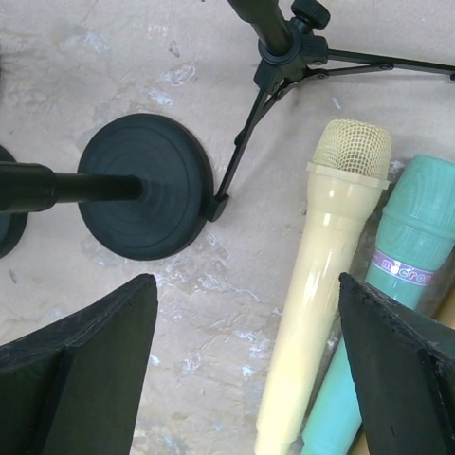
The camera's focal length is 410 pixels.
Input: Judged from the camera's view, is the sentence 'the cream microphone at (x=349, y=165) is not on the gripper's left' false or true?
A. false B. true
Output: B.
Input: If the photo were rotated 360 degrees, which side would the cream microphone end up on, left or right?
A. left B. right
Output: B.
